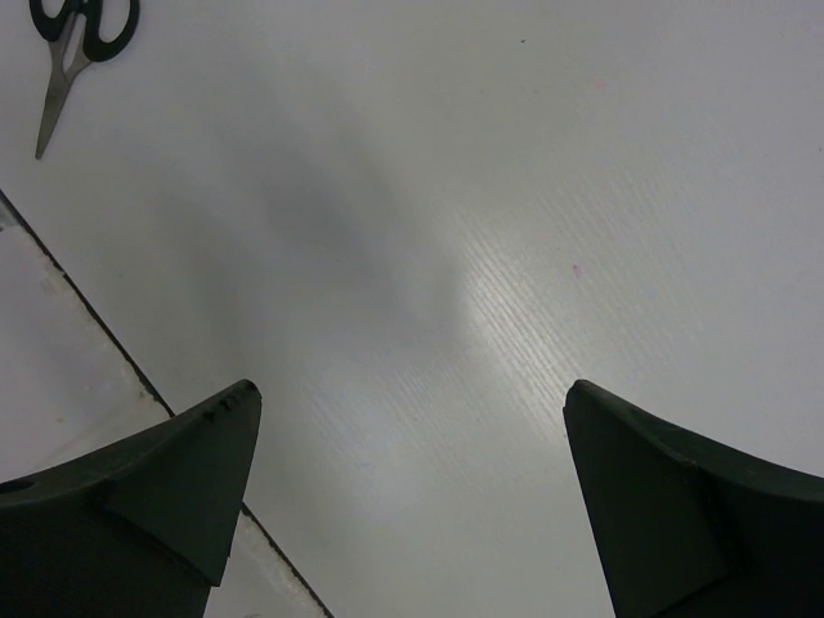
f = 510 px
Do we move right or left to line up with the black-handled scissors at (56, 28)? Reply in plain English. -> In the photo, the black-handled scissors at (56, 28) is found to the left of the gripper.
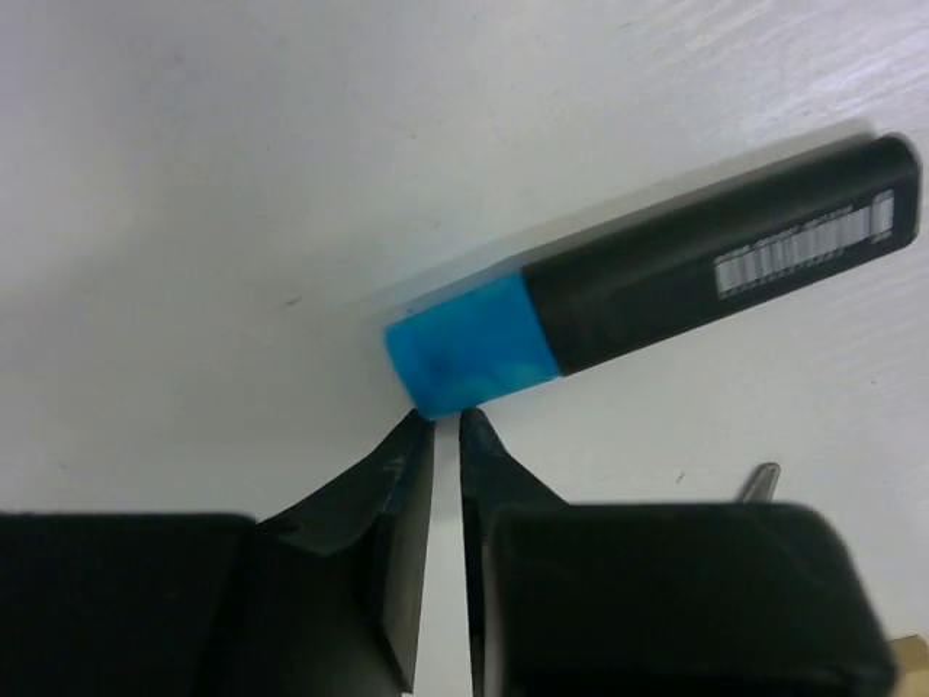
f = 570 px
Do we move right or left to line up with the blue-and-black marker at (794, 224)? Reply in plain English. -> In the photo, the blue-and-black marker at (794, 224) is found to the right of the gripper.
